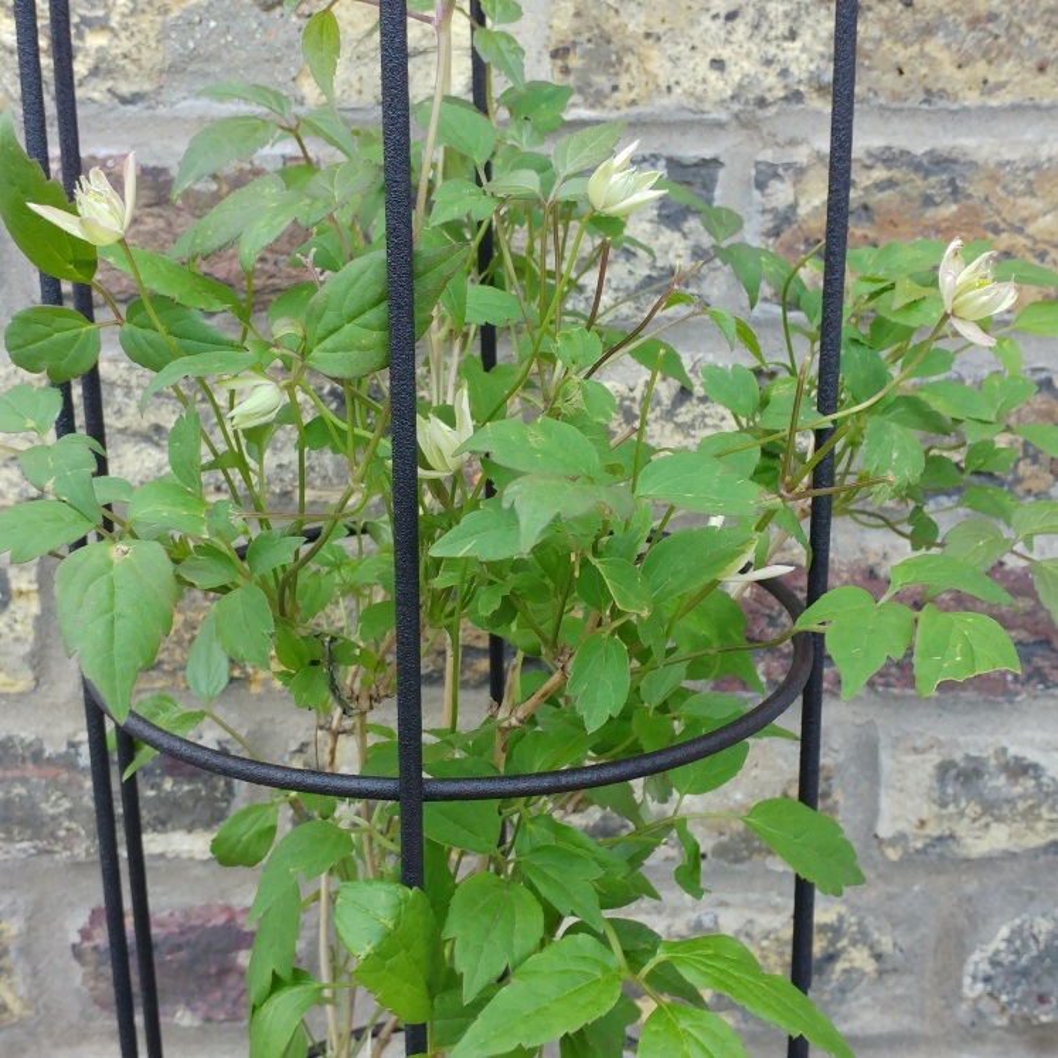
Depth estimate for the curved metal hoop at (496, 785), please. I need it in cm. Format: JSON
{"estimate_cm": 66.5}
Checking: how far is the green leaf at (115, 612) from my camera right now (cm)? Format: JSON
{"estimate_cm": 60.5}
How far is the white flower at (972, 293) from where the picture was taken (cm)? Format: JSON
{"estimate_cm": 67.8}
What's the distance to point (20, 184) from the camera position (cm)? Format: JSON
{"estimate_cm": 65.3}
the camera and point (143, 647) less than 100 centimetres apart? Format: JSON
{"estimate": true}
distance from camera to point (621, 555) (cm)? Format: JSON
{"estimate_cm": 66.5}
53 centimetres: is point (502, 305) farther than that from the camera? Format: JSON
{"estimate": true}
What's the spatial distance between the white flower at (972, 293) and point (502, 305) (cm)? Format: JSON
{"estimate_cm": 21.1}
